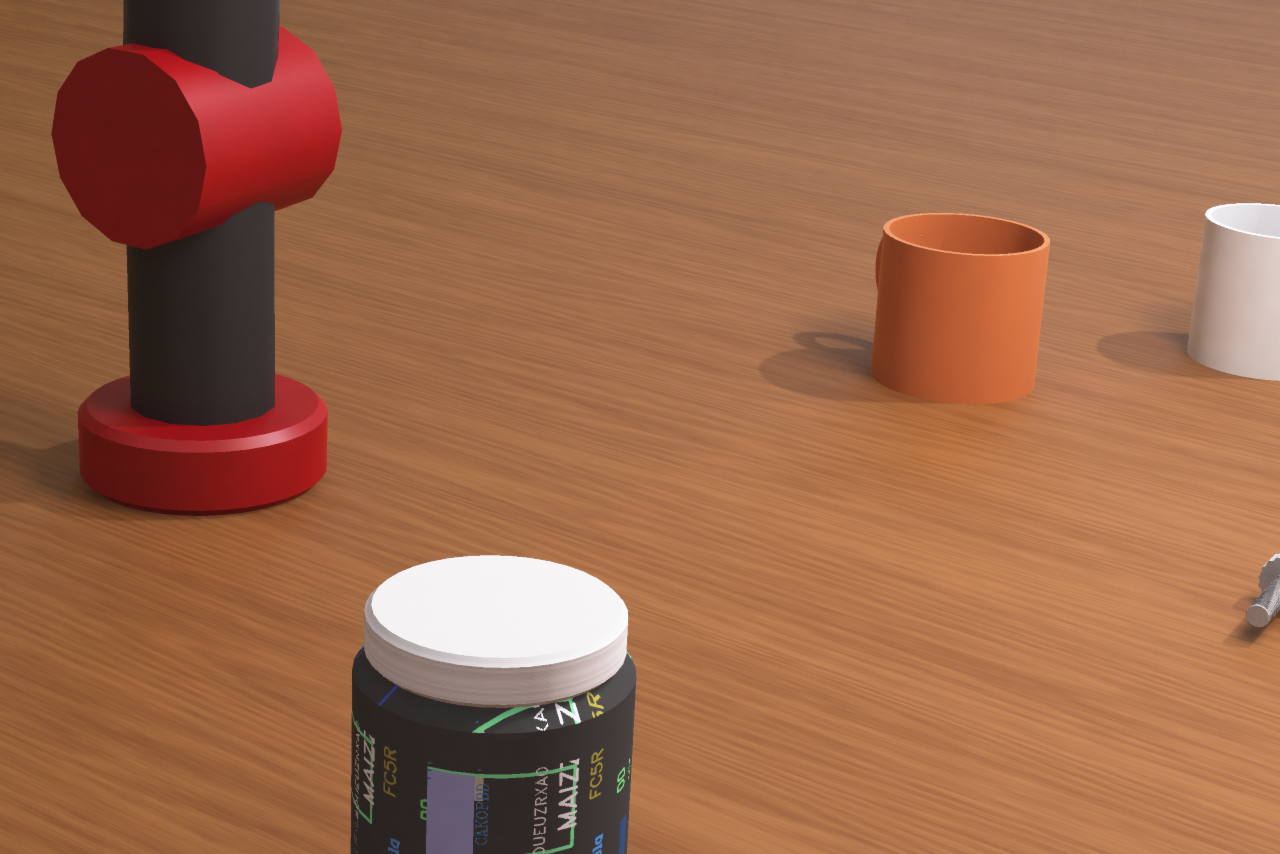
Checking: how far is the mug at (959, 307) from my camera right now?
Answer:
Approx. 118.1 cm.
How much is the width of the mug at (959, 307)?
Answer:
Approx. 8.6 cm.
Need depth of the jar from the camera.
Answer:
Approx. 61.8 cm.
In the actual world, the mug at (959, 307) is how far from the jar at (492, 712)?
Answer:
Approx. 61.5 cm.
